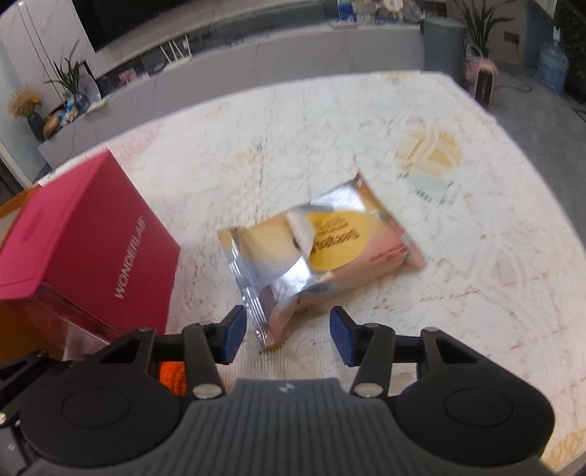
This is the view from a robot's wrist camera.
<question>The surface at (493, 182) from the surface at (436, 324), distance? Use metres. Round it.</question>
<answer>0.17 metres.</answer>
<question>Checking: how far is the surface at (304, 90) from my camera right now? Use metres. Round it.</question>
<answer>0.40 metres.</answer>
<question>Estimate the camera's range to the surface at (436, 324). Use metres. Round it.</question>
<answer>0.16 metres.</answer>
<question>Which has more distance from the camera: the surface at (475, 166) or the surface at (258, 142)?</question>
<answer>The surface at (258, 142).</answer>
